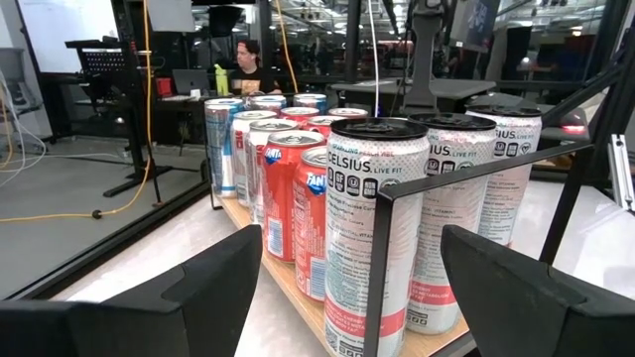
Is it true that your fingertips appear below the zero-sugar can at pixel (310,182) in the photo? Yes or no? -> Yes.
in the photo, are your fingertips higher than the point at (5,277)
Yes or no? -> Yes.
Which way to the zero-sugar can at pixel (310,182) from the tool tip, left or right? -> Looks like left.
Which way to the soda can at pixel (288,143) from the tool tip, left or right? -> Looks like left.
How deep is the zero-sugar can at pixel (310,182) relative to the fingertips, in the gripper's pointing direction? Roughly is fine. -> Around 12 cm to go.
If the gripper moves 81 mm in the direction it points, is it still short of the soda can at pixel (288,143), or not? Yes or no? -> yes
